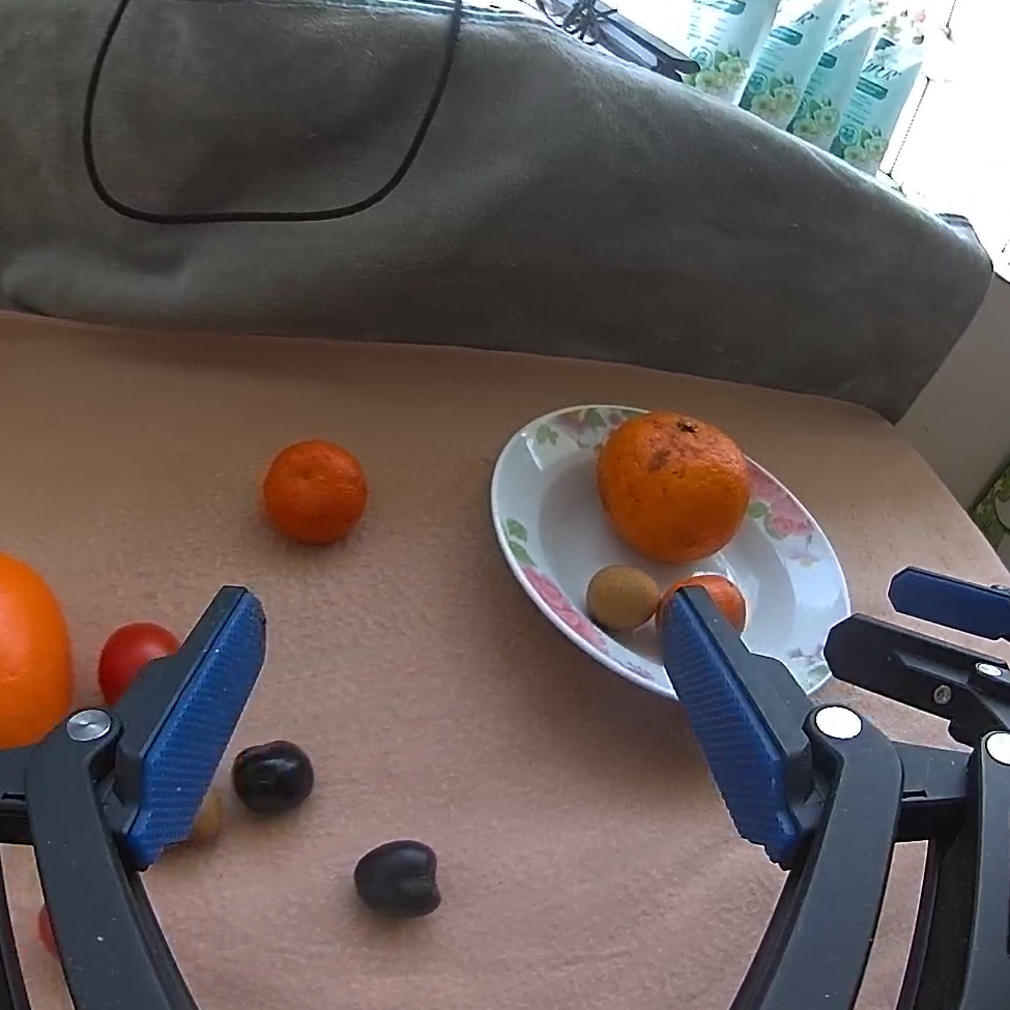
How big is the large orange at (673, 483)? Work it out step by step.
True span ≈ 6.7 cm
Edges: (673, 412), (673, 561)
Span in the image = 561 − 412 = 149 px
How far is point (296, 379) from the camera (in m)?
0.316
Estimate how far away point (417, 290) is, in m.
0.315
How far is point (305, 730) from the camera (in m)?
0.185
